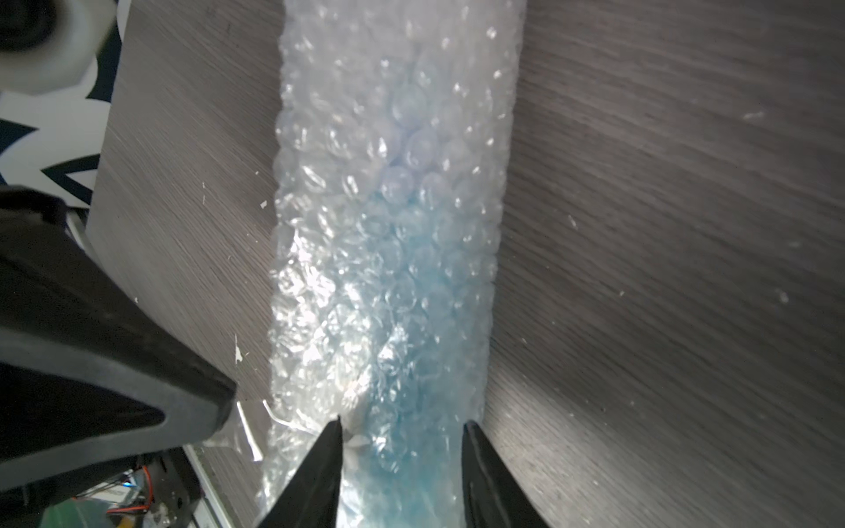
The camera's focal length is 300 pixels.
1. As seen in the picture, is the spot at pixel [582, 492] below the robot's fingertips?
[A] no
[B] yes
B
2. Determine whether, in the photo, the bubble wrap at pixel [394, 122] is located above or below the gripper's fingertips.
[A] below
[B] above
B
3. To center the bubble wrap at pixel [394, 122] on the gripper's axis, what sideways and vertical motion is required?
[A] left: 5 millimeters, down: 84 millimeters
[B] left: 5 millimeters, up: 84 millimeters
B
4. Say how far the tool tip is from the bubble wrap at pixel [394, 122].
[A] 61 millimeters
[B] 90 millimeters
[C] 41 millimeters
B
